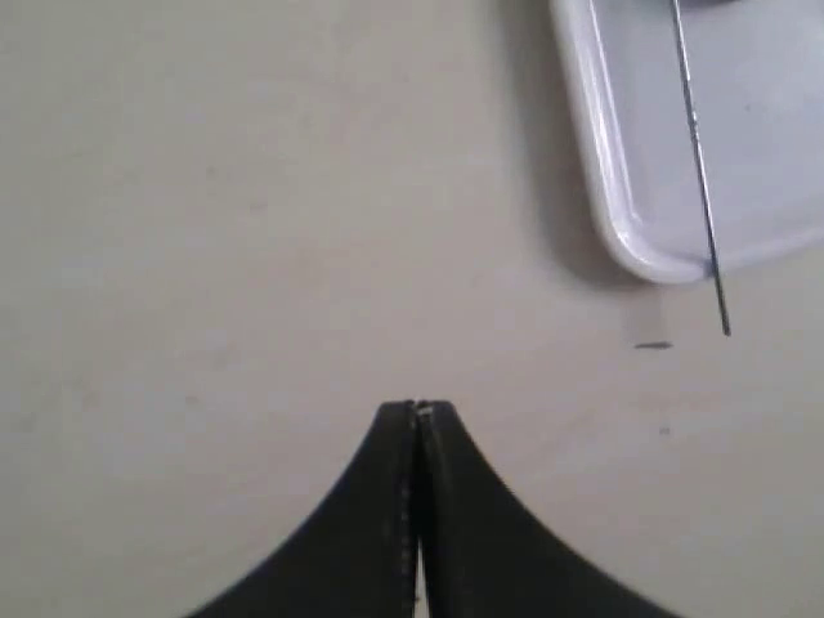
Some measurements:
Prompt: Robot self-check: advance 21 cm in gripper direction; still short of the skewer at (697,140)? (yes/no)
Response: no

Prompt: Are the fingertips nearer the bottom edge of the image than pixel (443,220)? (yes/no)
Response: yes

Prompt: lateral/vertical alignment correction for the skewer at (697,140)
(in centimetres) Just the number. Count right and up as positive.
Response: +9.9, +3.9

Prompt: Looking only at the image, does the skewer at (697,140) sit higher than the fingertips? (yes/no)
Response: yes

